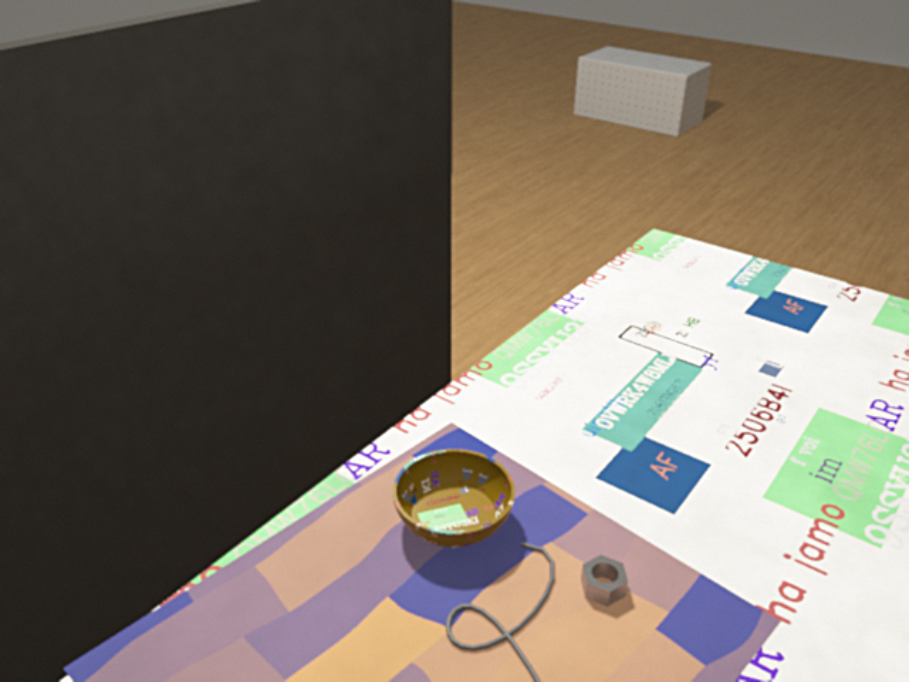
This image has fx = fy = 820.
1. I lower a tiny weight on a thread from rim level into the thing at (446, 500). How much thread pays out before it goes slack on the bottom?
2.3 centimeters
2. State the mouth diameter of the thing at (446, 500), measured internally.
7.7 centimeters
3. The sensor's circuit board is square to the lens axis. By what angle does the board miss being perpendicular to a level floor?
32°
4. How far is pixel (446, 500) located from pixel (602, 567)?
11.7 centimeters
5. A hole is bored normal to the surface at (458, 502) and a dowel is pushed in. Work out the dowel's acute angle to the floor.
90°
